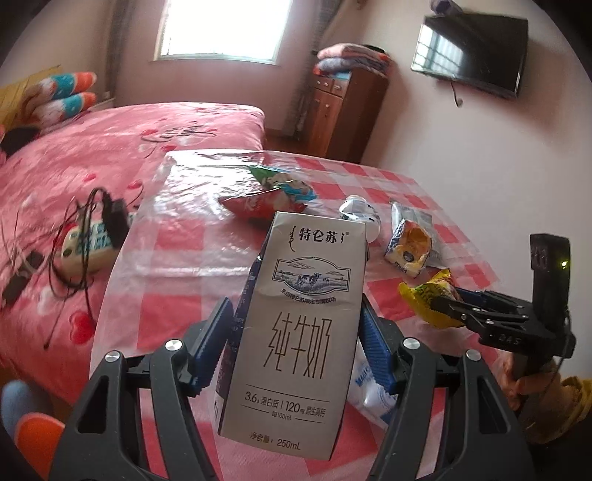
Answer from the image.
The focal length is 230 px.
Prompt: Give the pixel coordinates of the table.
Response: (185,259)

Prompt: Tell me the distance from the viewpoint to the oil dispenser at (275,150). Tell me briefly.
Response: I can't find the oil dispenser in this picture.

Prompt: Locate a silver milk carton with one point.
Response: (296,332)

